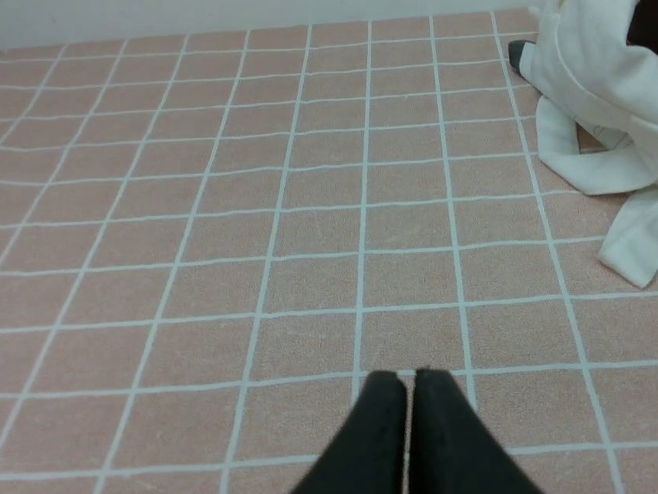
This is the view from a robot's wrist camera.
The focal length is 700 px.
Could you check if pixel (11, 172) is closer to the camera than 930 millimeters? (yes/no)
Yes
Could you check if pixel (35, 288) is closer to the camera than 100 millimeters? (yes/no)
No
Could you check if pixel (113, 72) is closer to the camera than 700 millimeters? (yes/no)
Yes
